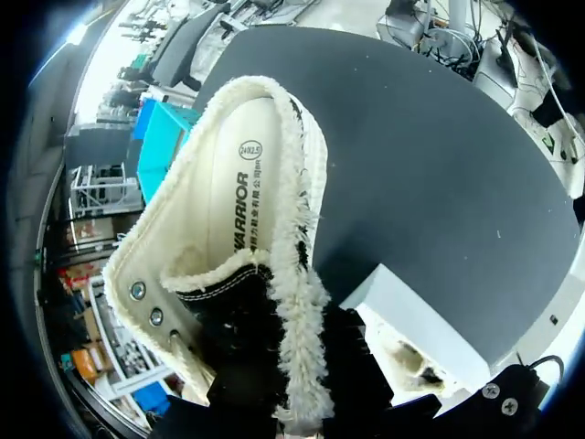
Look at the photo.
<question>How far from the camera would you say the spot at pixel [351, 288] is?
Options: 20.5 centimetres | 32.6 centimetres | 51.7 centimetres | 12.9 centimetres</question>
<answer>32.6 centimetres</answer>
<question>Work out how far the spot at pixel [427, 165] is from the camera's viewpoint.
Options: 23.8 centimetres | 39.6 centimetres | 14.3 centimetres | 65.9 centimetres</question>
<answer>23.8 centimetres</answer>
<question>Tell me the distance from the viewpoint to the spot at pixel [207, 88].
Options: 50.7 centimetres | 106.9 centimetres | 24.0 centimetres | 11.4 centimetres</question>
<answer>50.7 centimetres</answer>
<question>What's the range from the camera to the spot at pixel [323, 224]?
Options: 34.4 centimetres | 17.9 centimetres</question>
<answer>34.4 centimetres</answer>
